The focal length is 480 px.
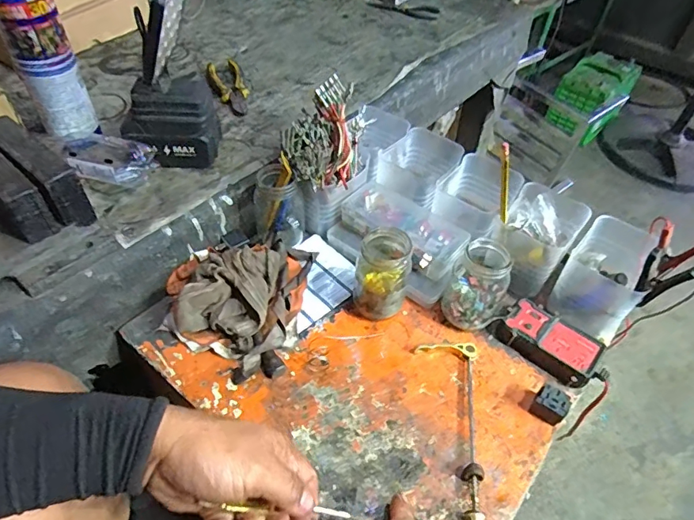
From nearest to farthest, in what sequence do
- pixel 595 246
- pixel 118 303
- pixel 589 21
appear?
pixel 118 303
pixel 595 246
pixel 589 21

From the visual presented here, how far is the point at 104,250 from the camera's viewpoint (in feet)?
1.69

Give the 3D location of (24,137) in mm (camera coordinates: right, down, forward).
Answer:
(-339, -128, 497)

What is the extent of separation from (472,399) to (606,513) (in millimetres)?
608

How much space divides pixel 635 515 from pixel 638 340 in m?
0.42

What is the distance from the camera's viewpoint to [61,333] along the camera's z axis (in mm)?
492

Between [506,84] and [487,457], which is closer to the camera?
[487,457]

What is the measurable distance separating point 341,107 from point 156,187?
0.844 feet

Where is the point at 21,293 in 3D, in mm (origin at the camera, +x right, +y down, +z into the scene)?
(-330, 34, 477)

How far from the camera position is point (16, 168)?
0.47m

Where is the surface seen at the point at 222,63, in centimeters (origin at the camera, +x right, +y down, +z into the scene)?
(-21.4, -33.7, 81.7)

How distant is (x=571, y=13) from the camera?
1848mm

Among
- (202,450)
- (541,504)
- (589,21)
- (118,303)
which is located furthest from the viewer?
(589,21)

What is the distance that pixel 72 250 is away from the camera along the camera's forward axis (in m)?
0.50

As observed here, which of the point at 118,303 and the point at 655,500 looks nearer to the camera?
the point at 118,303

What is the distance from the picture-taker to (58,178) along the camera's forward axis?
46.2 centimetres

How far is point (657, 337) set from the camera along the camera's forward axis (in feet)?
3.80

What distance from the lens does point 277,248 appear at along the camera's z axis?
1.912 ft

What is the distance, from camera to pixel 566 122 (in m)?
1.65

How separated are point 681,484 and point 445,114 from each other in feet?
2.83

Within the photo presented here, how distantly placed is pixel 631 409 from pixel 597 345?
2.103 feet

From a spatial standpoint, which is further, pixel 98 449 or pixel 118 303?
pixel 118 303

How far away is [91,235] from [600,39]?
2262 mm
